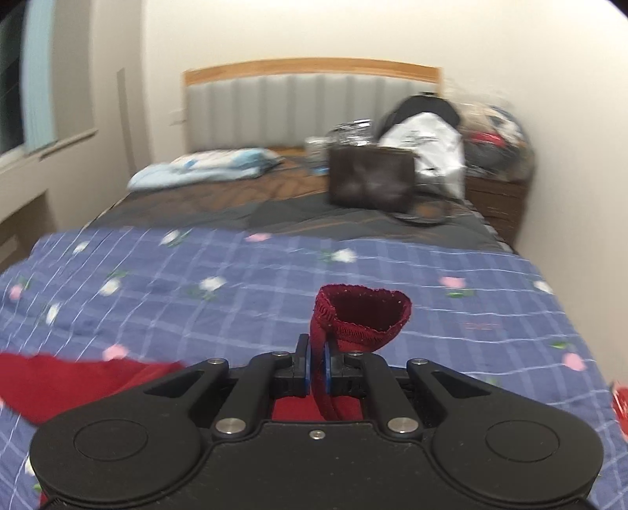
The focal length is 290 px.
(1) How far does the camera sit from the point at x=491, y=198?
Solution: Approx. 140.8 cm.
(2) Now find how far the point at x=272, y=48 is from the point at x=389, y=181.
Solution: Approx. 126.9 cm.
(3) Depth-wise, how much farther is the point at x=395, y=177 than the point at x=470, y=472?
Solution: Approx. 80.6 cm.
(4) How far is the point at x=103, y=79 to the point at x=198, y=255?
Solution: Approx. 158.8 cm.
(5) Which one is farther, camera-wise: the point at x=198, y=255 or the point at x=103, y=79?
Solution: The point at x=103, y=79.
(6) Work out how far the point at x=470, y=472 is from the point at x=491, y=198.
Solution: Approx. 172.3 cm.
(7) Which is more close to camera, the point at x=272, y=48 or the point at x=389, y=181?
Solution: The point at x=389, y=181.
